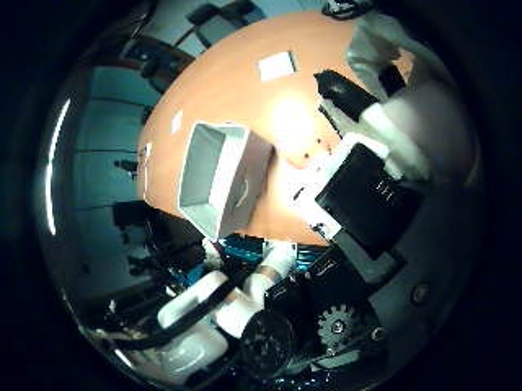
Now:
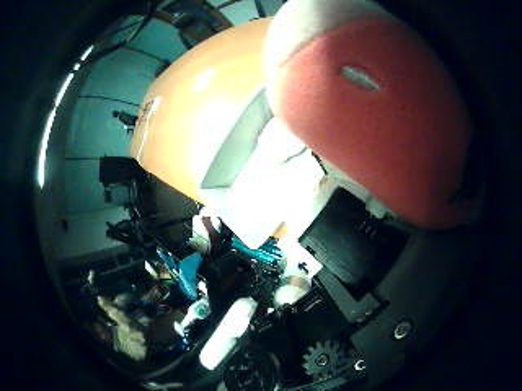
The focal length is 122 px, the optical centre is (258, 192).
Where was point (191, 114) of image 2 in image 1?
[175, 153]
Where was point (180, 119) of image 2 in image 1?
[168, 159]
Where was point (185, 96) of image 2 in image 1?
[168, 139]
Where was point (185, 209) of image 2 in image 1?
[198, 236]
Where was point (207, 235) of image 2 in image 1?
[218, 253]
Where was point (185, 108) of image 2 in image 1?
[170, 149]
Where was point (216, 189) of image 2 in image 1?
[195, 206]
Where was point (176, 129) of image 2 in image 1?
[168, 167]
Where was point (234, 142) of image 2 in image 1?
[194, 168]
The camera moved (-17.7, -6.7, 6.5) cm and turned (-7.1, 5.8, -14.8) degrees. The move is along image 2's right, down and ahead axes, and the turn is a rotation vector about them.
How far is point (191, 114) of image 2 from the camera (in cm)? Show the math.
In image 1: (175, 153)
Lens distortion: too large to triangulate
Depth by eye ≈ 56.2 cm
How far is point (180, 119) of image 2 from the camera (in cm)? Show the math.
In image 1: (168, 159)
Lens distortion: too large to triangulate
Depth by eye ≈ 61.1 cm
